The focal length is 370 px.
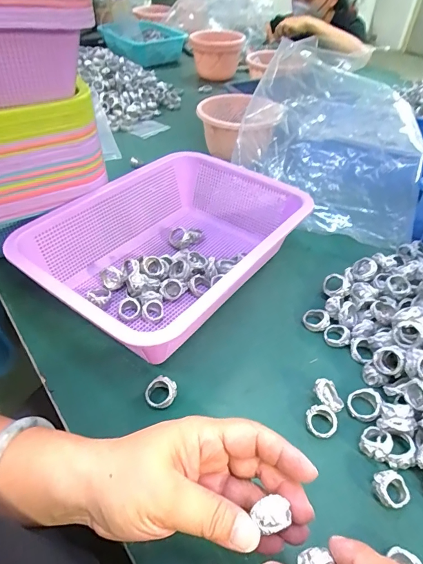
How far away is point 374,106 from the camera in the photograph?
2.191 ft

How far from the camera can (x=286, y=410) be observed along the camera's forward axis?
343 mm

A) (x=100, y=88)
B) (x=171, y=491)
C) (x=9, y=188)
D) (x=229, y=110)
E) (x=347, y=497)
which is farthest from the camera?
(x=100, y=88)

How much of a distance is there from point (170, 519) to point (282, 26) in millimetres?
1435

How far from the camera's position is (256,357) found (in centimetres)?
38.2

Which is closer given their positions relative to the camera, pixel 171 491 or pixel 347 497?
pixel 171 491

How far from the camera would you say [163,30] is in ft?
3.850

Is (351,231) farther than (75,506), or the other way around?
(351,231)

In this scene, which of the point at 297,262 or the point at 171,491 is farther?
the point at 297,262

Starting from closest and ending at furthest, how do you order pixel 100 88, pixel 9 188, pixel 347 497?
pixel 347 497, pixel 9 188, pixel 100 88

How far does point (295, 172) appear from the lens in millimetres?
585

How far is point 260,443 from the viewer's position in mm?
220

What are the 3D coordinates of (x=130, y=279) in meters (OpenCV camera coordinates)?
(-0.089, -0.003, 0.410)

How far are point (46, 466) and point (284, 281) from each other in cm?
33.4

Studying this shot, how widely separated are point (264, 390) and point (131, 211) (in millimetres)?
288

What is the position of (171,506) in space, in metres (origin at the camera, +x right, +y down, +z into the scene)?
(-0.021, 0.118, 0.195)

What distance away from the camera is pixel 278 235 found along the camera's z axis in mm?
395

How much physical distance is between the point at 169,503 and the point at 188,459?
0.025 meters

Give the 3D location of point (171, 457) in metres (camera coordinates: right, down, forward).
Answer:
(-0.022, 0.099, 0.210)

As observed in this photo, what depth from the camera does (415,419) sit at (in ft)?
1.019

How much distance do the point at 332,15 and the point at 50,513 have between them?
5.433 feet

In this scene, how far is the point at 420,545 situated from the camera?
266 mm

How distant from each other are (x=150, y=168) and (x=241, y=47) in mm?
717
